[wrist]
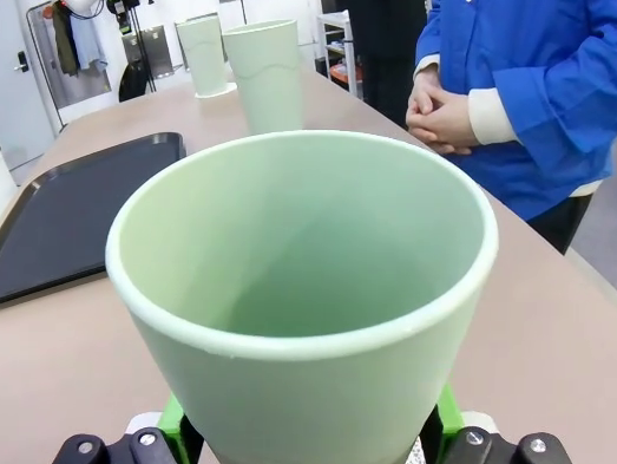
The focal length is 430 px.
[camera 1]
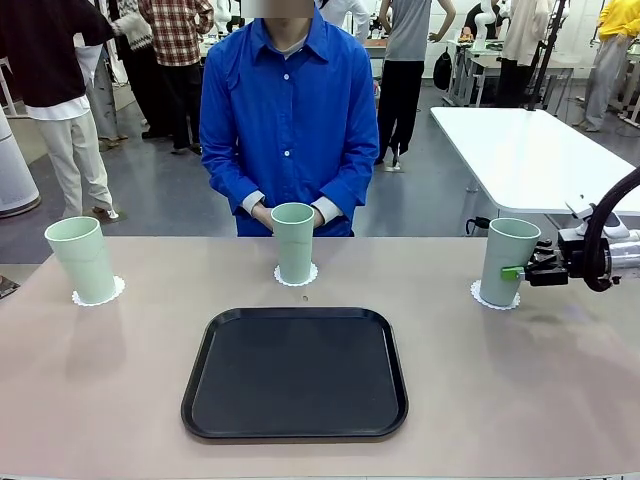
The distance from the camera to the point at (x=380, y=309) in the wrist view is 129 mm.
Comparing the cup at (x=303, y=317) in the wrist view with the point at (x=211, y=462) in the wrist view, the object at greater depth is the point at (x=211, y=462) in the wrist view.
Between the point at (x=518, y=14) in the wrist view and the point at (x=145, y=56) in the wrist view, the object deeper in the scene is the point at (x=145, y=56) in the wrist view.
